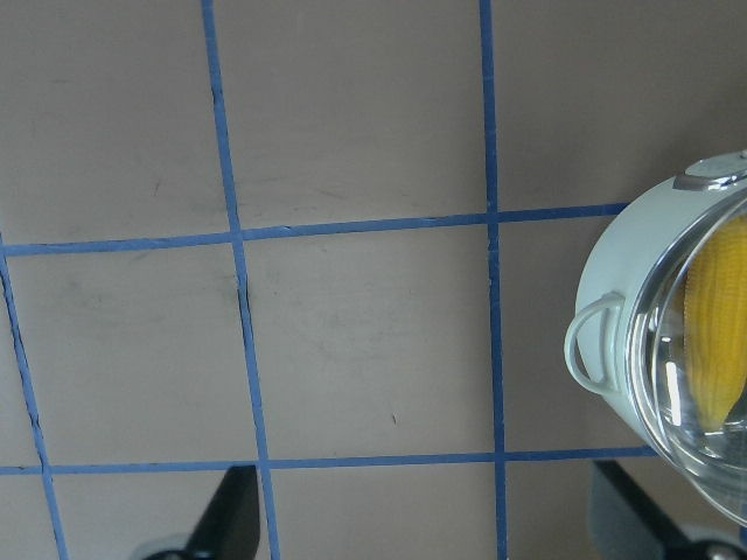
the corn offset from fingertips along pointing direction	24.6cm
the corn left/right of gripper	right
